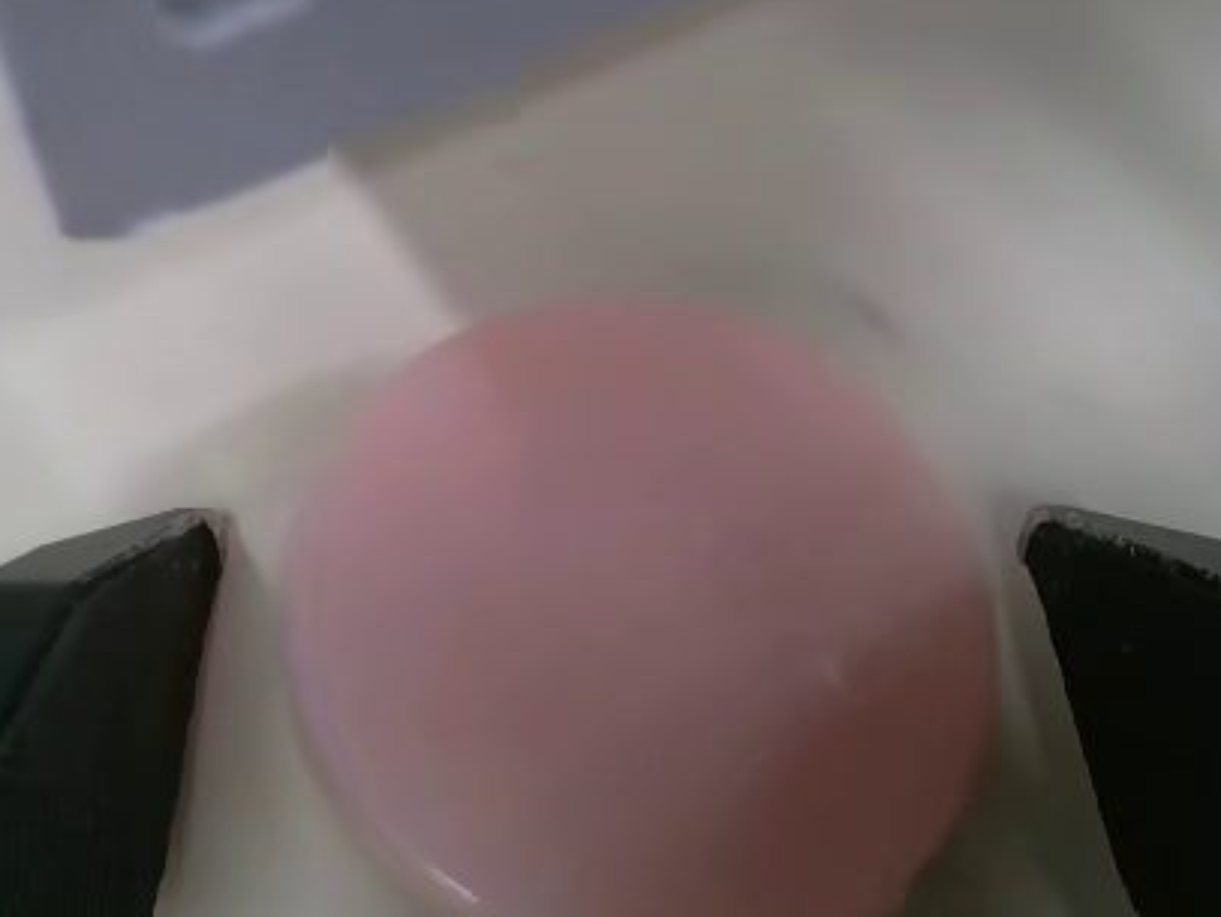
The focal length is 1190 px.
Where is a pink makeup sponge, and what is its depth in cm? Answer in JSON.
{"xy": [639, 629], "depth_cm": 8.6}
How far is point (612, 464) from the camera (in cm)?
9.4
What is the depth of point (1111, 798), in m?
0.083
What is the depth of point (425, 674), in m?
0.086
